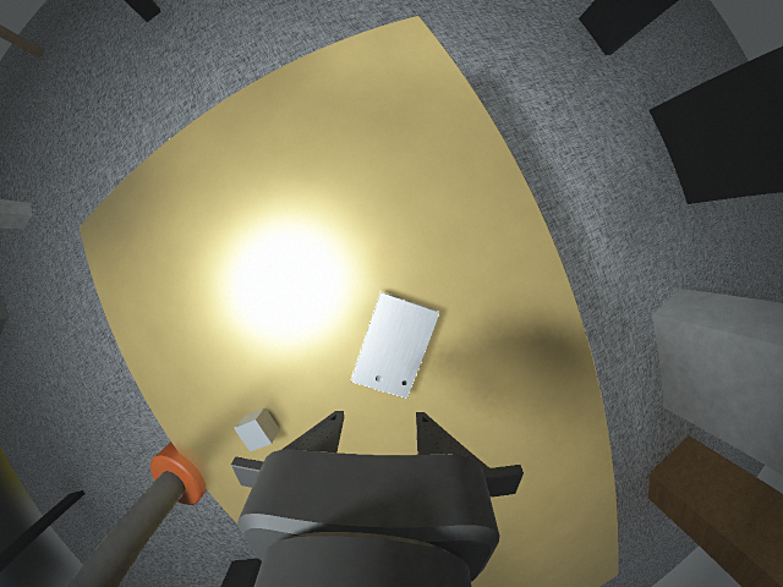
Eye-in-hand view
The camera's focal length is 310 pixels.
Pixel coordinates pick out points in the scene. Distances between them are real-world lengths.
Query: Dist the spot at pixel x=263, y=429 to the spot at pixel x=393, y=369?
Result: Approx. 15.5 cm.
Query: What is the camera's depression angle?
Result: Approx. 84 degrees.
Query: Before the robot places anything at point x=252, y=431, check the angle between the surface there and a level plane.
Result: Approx. 1 degree.
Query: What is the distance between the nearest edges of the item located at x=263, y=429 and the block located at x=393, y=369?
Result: Approx. 11.1 cm.
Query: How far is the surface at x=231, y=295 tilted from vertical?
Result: Approx. 90 degrees.
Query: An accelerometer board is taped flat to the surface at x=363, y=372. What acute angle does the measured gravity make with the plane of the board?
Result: Approx. 90 degrees.
